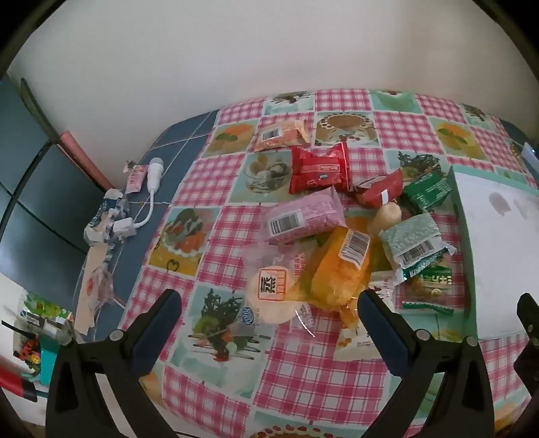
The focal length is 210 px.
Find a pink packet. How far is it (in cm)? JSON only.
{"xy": [303, 219], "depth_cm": 22.1}
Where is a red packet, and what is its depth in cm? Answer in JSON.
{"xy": [320, 168], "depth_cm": 25.1}
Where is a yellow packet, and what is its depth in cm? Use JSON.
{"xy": [340, 266], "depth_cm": 16.1}
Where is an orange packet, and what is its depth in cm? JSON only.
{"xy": [283, 134], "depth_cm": 32.2}
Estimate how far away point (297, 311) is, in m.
0.179
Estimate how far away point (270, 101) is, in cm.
42.4
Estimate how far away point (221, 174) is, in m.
0.361
